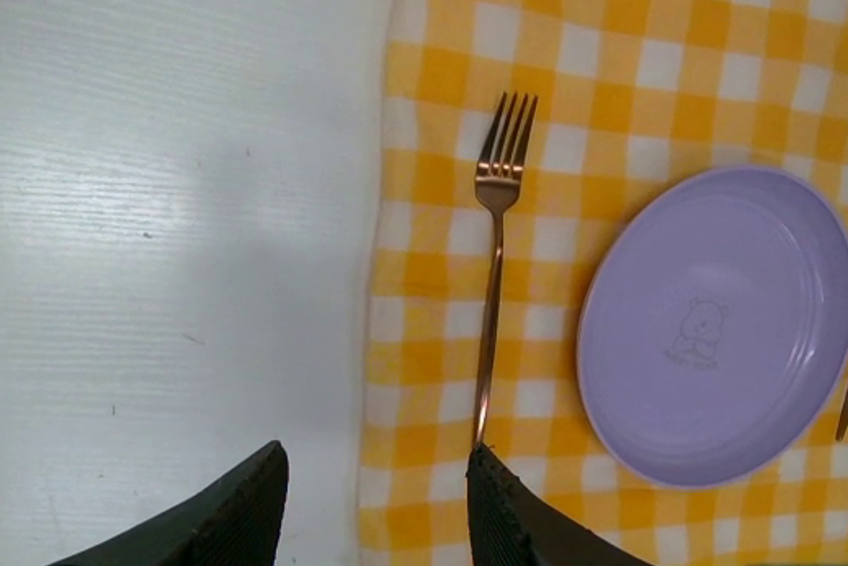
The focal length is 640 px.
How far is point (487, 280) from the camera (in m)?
0.361
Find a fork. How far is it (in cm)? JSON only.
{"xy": [502, 161], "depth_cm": 34.6}
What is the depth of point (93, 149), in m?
0.301
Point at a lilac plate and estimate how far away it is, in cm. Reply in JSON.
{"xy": [719, 316], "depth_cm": 40.7}
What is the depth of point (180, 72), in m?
0.302
